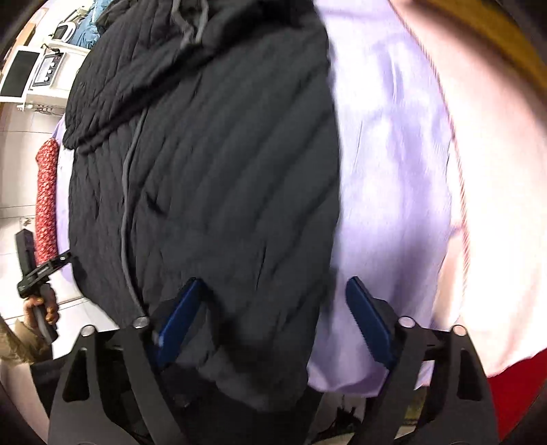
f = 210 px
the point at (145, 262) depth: 0.18 m
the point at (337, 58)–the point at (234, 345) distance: 0.23 m
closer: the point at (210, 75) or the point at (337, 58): the point at (337, 58)
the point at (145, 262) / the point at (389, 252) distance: 0.21 m
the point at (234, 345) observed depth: 0.14 m
